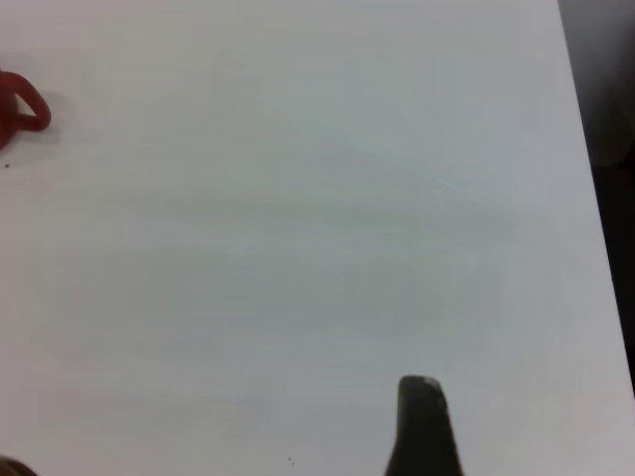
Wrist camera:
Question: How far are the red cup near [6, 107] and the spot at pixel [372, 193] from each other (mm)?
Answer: 320

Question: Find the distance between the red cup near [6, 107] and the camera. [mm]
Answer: 542

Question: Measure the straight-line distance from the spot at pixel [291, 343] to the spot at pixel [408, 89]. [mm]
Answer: 282

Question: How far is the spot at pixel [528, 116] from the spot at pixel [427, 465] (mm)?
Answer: 562

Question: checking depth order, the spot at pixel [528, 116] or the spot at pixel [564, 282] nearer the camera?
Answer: spot at pixel [564, 282]

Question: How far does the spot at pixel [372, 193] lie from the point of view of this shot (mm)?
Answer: 555

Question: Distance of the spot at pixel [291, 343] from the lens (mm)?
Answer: 484

